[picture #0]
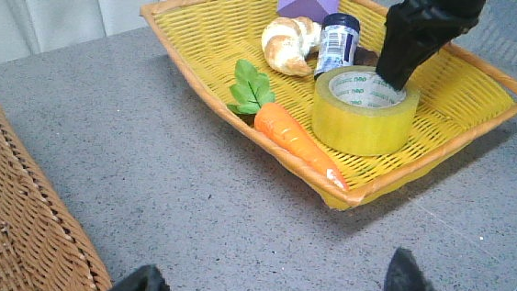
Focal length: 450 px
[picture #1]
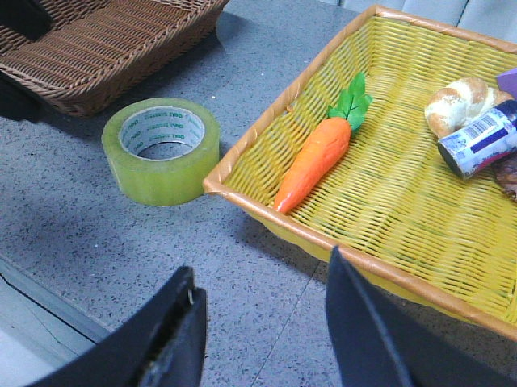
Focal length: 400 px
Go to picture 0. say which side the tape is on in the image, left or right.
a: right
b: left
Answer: a
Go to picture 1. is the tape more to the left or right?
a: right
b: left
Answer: b
